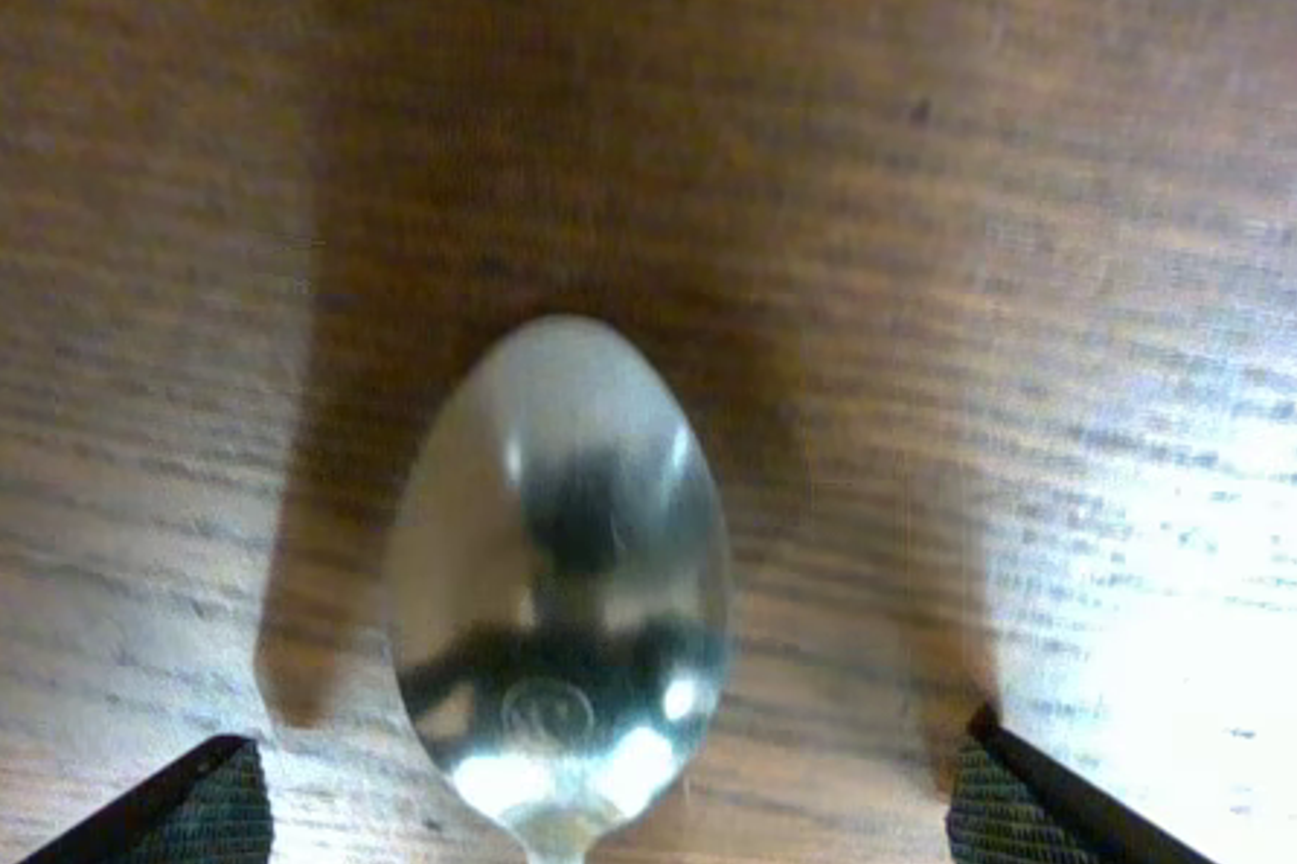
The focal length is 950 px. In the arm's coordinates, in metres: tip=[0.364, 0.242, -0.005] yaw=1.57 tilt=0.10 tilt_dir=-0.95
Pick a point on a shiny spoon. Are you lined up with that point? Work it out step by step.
Shiny spoon: at (559, 545)
Where the gripper would land: (607, 781)
Error right in the picture ≈ -0.003 m
Error up in the picture ≈ 0.033 m
Picture right, in the arm's axes = (cos(yaw), sin(yaw)) = (cos(1.57), sin(1.57)) = (0.001, 1.000)
Picture up, in the arm's axes = (-sin(yaw), cos(yaw)) = (-1.000, 0.001)
Move = error right · picture right + error up · picture up = -0.003 · (0.001, 1.000) + 0.033 · (-1.000, 0.001) = (-0.033, -0.003) m
Goal = tip + move = (0.364, 0.242) + (-0.033, -0.003) = (0.331, 0.239) m
Distance to move = √((-0.033)² + (-0.003)²) = 0.033 m
Lined up (within 0.02 m)? 0.033 ≥ 0.02, so no
